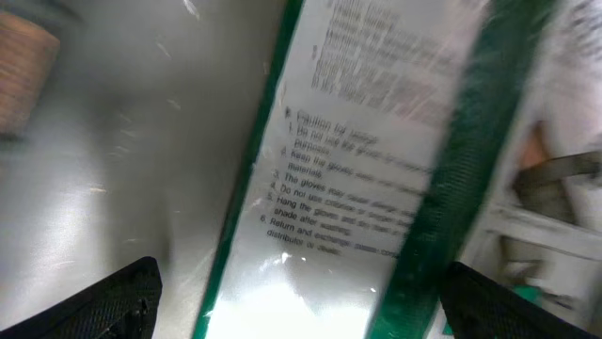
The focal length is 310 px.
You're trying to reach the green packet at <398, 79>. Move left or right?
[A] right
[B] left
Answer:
[A] right
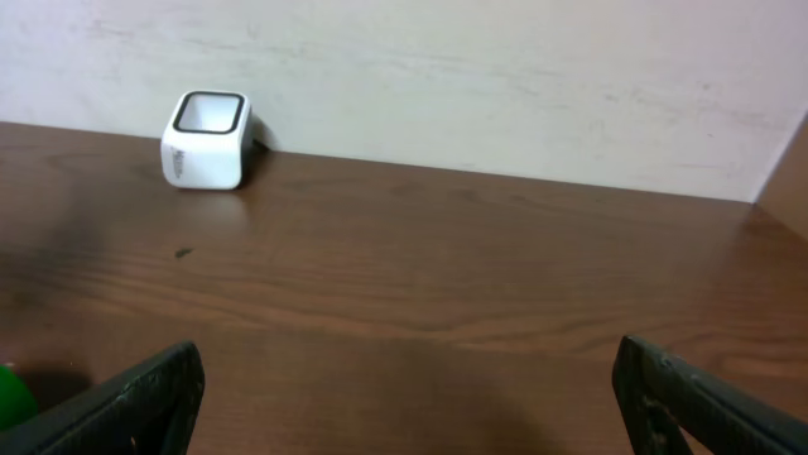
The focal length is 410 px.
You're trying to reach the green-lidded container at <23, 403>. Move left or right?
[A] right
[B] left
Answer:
[B] left
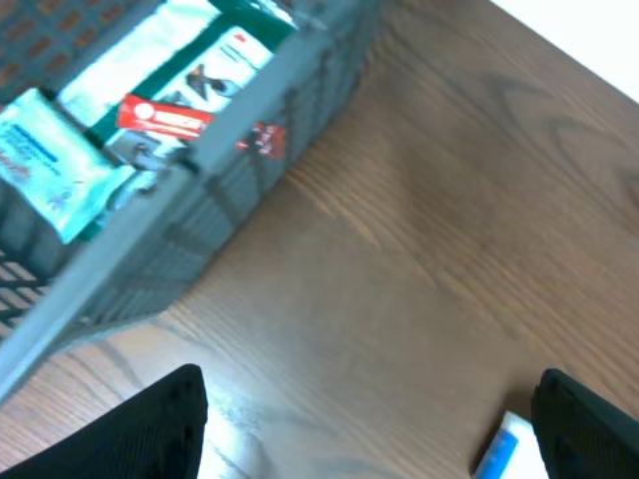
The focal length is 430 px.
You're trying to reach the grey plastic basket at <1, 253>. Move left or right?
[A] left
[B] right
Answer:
[A] left
